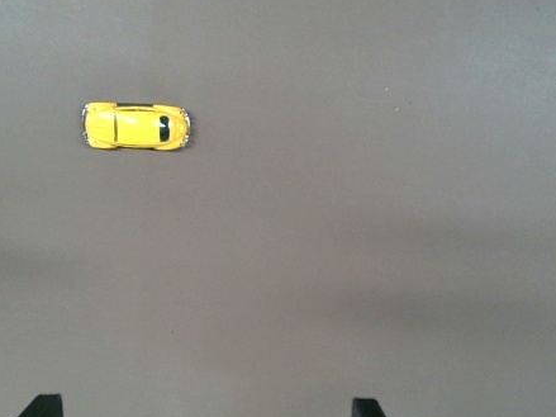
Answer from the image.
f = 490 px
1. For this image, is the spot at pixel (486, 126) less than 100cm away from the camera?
Yes.
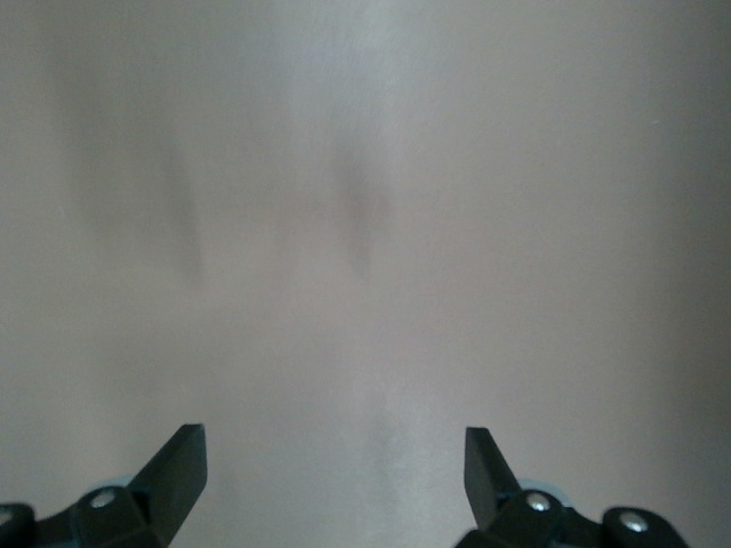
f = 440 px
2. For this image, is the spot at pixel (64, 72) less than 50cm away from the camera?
Yes.
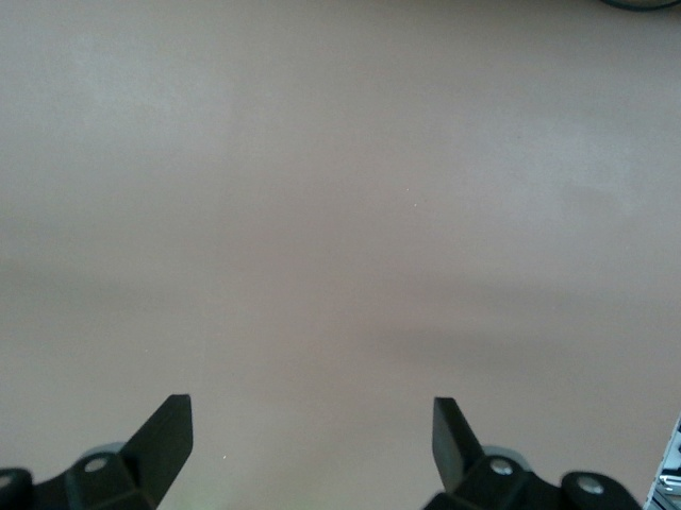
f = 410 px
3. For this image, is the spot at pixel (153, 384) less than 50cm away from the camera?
No.
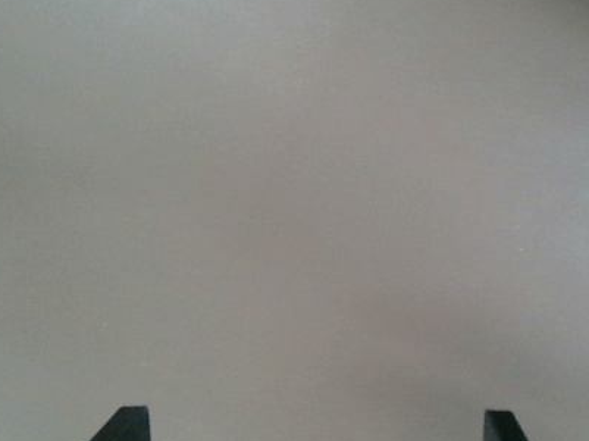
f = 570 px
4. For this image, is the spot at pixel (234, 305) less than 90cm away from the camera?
Yes.
